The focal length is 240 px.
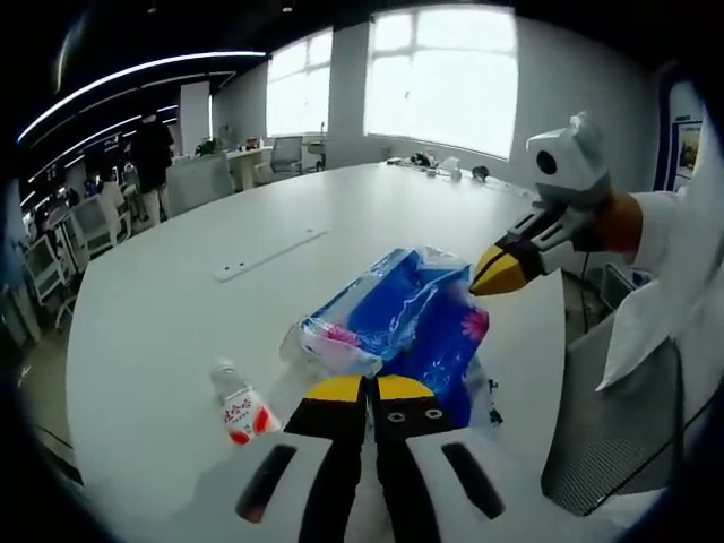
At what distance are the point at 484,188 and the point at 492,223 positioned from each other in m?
0.624

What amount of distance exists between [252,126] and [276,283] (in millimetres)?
5076

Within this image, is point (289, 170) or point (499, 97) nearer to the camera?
point (499, 97)

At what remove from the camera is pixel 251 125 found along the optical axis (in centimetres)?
384.3

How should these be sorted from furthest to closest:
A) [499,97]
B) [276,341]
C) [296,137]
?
1. [296,137]
2. [499,97]
3. [276,341]

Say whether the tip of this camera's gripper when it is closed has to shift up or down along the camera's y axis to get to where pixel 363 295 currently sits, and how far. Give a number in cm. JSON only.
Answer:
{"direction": "up", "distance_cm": 3.2}

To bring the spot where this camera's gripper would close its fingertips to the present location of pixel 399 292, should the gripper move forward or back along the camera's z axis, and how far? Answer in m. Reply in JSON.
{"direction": "forward", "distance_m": 0.049}

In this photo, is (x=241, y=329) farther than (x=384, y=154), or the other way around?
(x=384, y=154)

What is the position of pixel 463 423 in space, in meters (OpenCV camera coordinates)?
(0.090, 0.148, 0.181)

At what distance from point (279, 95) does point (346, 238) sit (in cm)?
422.9

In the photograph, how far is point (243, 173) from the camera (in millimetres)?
2895

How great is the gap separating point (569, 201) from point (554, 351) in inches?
10.24

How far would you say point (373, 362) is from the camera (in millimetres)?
117

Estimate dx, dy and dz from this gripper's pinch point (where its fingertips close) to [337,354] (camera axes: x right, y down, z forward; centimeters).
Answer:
(-1.5, -0.4, 0.1)

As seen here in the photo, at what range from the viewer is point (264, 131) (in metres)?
3.733

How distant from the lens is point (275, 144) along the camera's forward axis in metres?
2.688

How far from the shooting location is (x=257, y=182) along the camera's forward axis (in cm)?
285.2

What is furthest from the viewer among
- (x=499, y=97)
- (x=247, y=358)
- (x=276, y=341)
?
(x=499, y=97)

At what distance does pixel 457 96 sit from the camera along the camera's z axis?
5.966ft

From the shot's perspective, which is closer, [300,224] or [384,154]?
[300,224]

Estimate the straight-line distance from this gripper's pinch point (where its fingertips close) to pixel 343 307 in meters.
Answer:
0.045

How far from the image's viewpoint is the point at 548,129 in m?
1.406

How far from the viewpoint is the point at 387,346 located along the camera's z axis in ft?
0.429

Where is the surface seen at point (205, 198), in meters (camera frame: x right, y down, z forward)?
(-1.059, -0.459, 1.228)

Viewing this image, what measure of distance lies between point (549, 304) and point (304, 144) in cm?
326.6

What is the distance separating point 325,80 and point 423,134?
1.759 meters

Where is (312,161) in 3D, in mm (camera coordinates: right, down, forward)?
(-771, -1480, 2965)
